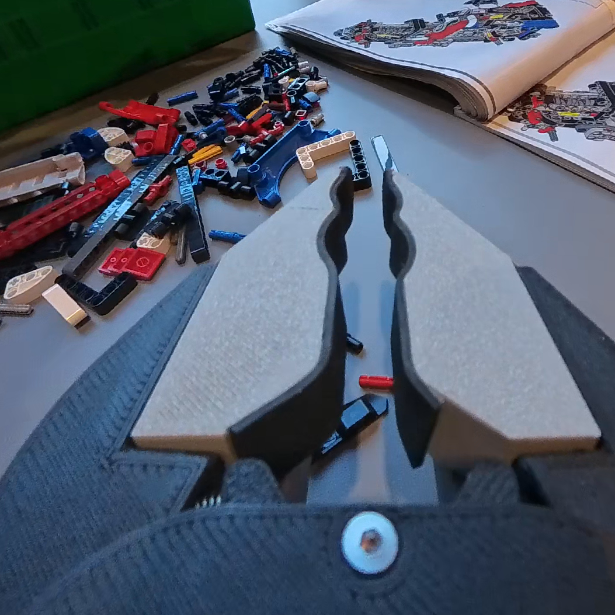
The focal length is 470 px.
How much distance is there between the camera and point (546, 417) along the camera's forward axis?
6.7cm

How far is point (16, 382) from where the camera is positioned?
0.805 ft

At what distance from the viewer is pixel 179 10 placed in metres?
0.386

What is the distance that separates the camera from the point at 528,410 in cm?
6.8

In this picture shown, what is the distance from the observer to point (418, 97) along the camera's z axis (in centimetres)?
29.8

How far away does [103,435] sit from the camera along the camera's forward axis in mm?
73

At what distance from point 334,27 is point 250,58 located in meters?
0.082

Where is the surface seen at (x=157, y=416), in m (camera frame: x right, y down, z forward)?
(-0.020, 0.014, 0.074)

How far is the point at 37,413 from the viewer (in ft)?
0.762

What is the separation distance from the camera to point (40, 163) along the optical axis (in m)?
0.335

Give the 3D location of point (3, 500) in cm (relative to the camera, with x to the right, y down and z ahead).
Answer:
(-3.5, 2.1, 6.8)

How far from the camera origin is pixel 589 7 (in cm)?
26.1

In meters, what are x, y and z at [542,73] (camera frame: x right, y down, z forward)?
(0.150, -0.149, 0.258)
